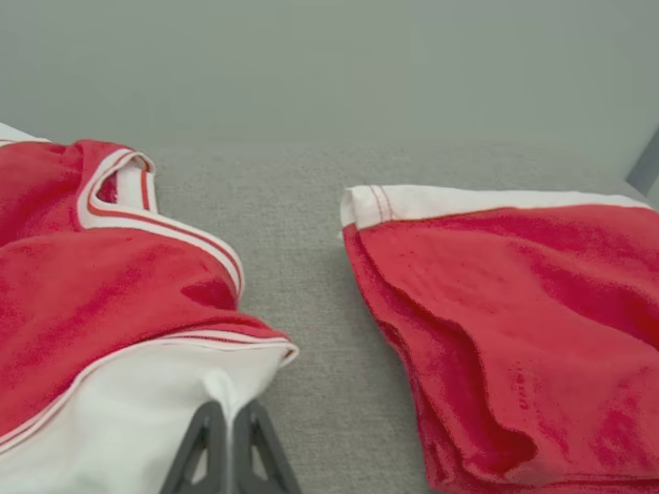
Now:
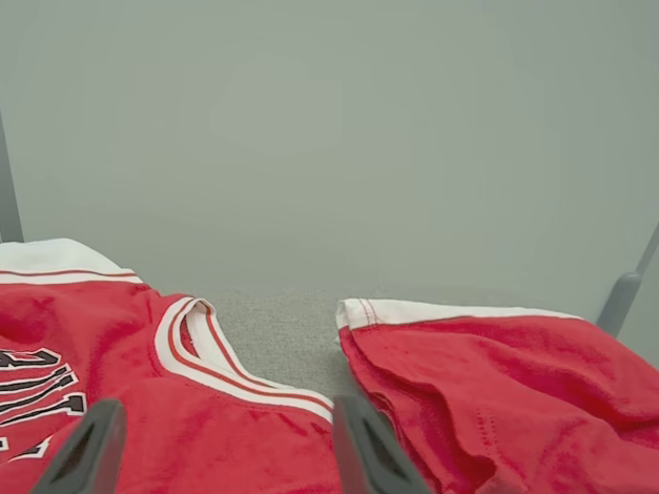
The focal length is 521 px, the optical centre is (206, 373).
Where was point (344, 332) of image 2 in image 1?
[349, 232]
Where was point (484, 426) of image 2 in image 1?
[523, 385]
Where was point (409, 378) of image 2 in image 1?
[430, 308]
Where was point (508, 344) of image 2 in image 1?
[556, 248]
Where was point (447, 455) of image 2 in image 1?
[473, 421]
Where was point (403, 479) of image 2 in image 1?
on the gripper
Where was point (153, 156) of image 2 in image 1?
out of view
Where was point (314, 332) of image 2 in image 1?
[313, 220]
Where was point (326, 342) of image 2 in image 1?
[326, 235]
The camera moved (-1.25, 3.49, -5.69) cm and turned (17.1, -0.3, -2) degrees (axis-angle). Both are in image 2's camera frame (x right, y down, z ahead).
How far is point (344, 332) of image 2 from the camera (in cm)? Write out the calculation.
In image 1: (349, 232)
Lens distortion: small
Corrected for the turn = (349, 232) rotated by (-17.1, 0.3, 2) degrees = (349, 396)
Disparity in y = 396 - 332 = 64 px
Pixels from centre = 396 - 373 = 23 px
Depth = (focal length * move down - pixels from centre * move ahead) / disparity = (521 * 3.49 - 23 * (-5.69)) / 64 = (1818.29 - (-130.87)) / 64 = 1949.16 / 64 = 30.5 cm
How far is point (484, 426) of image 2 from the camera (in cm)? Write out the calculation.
In image 1: (523, 385)
Lens distortion: small
Corrected for the turn = (523, 385) rotated by (-17.1, 0.3, 2) degrees = (542, 559)
Disparity in y = 559 - 426 = 133 px
Pixels from centre = 559 - 373 = 186 px
Depth = (focal length * move down - pixels from centre * move ahead) / disparity = (521 * 3.49 - 186 * (-5.69)) / 133 = (1818.29 - (-1058.34)) / 133 = 2876.63 / 133 = 21.6 cm
